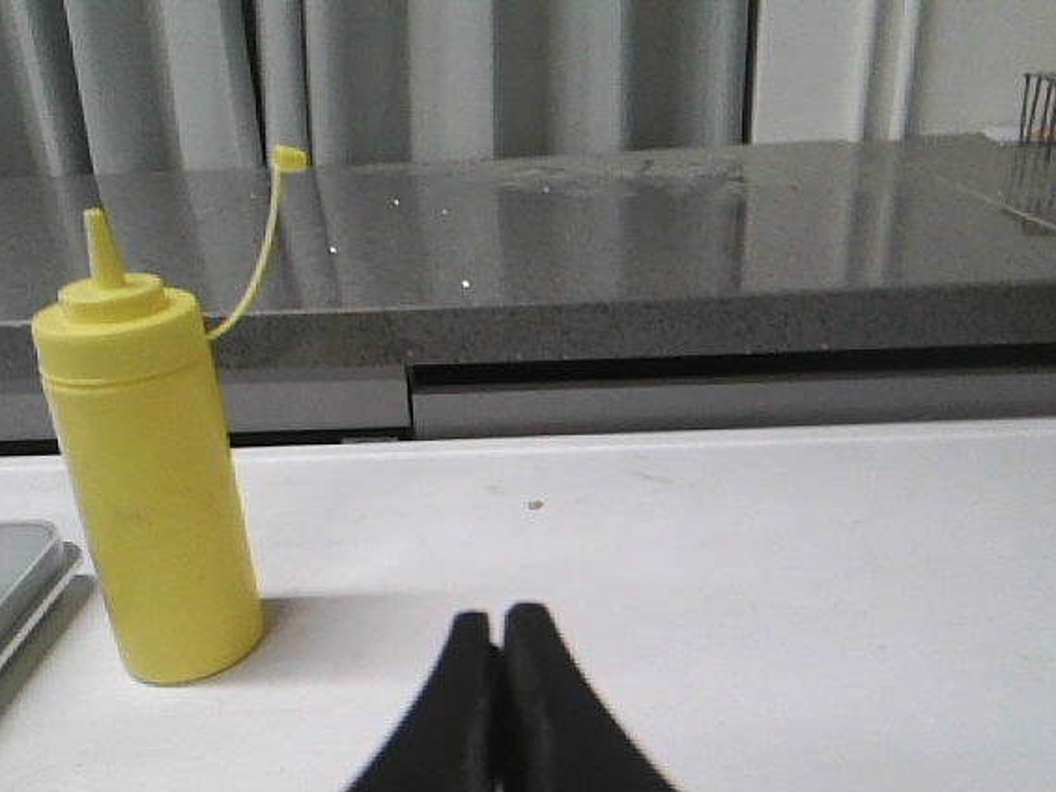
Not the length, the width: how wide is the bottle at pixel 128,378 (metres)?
0.057
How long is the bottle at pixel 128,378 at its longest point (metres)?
0.188
